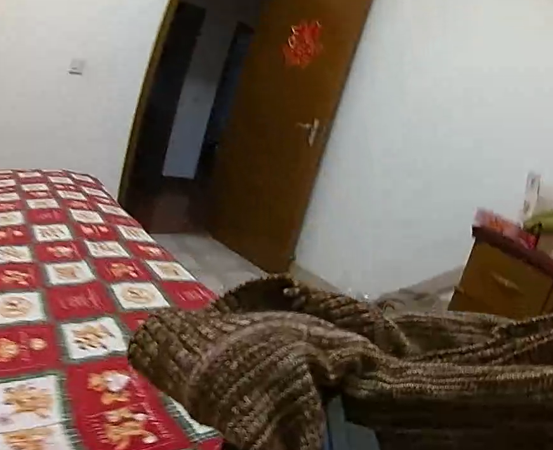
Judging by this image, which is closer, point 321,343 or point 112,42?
point 321,343

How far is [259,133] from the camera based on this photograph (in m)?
2.758

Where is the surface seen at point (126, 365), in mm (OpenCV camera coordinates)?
(-158, 139, 362)

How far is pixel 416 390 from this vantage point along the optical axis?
9.7cm

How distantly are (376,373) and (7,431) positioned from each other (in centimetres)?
30.5

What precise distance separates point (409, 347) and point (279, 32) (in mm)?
2905

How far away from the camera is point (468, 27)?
5.633 feet

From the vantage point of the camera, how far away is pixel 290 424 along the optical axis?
83 millimetres

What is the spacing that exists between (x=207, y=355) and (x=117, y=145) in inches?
91.17

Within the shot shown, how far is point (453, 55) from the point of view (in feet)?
5.890

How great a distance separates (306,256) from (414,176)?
0.919 meters

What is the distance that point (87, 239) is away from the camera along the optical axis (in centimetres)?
64.1

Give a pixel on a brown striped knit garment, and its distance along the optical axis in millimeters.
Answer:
(470, 398), 93 millimeters

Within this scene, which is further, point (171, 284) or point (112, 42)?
point (112, 42)

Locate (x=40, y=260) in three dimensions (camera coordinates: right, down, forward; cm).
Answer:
(-36.5, 3.9, 52.1)

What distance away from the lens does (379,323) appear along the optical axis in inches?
5.24

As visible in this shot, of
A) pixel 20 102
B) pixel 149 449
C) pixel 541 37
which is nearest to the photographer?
pixel 149 449

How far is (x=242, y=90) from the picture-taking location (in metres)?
2.915
